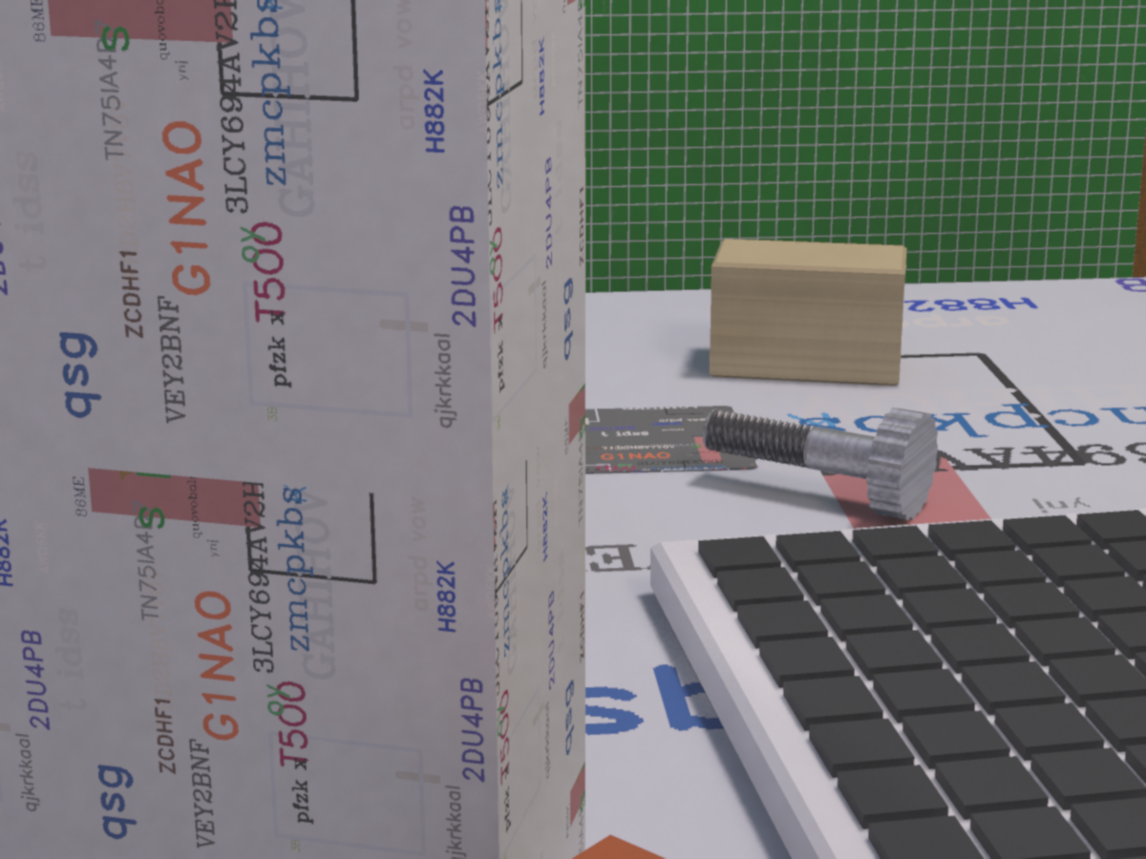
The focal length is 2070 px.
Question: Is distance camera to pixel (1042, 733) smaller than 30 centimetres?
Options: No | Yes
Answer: No

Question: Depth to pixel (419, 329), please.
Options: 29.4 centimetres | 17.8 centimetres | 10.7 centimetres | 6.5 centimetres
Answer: 29.4 centimetres

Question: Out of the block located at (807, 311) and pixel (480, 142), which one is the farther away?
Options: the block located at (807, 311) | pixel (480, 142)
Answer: the block located at (807, 311)

